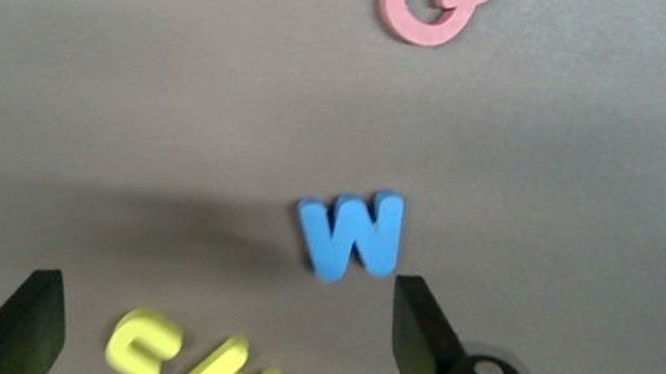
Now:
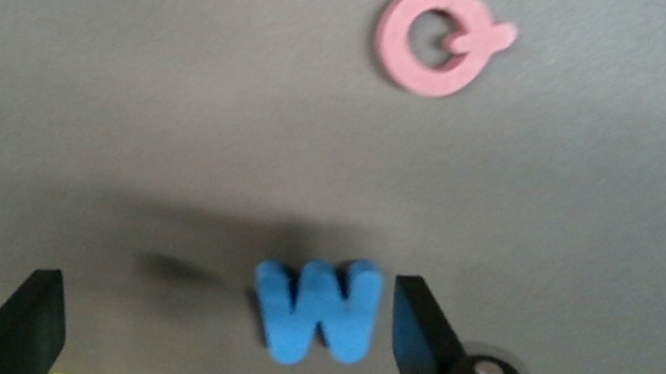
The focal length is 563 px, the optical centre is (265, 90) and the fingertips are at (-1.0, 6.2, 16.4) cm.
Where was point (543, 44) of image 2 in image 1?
out of view
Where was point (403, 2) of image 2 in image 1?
out of view
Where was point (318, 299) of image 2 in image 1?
[352, 224]
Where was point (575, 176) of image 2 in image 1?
[556, 103]
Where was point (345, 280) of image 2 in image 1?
[373, 206]
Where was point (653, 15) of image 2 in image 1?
out of view
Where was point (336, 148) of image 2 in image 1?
[354, 97]
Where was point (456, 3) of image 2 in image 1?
out of view
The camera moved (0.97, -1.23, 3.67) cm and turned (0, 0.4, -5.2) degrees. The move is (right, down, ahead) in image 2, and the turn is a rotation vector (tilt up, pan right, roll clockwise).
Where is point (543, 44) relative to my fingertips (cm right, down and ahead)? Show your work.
Same point in image 1: out of view, so can't triangulate
Depth by eye ~ 17.0 cm
Right of the camera = (x - centre x) * depth / focal length = (543 - 265) * 17.0 / 563 = 8.4 cm
Down from the camera = (y - centre y) * depth / focal length = (44 - 90) * 17.0 / 563 = -1.4 cm
From the fingertips = (right, down, depth) - fingertips = (8.4, -1.4, 17.0) - (-1.0, 6.2, 16.4) = (9.4, -7.6, 0.6) cm
Between the fingers? no
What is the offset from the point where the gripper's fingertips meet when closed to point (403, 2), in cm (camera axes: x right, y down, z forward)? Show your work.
Same point in image 1: out of view, so can't triangulate
Depth by eye ~ 16.1 cm
Right of the camera = (x - centre x) * depth / focal length = (403 - 265) * 16.1 / 563 = 3.9 cm
Down from the camera = (y - centre y) * depth / focal length = (2 - 90) * 16.1 / 563 = -2.5 cm
From the fingertips = (right, down, depth) - fingertips = (3.9, -2.5, 16.1) - (-1.0, 6.2, 16.4) = (4.9, -8.7, -0.3) cm
Between the fingers? no
